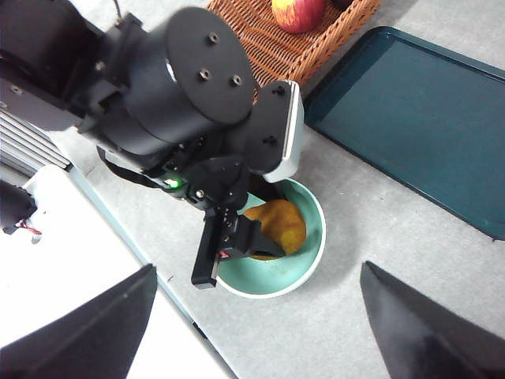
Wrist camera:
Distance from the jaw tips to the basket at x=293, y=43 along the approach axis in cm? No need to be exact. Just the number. 42
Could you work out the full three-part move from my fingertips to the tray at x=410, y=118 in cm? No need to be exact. 17 to the right; 0 up; 29 forward
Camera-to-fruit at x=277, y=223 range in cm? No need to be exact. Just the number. 32
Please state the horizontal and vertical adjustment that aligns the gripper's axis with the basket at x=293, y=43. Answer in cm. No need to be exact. 5 to the right; 8 up
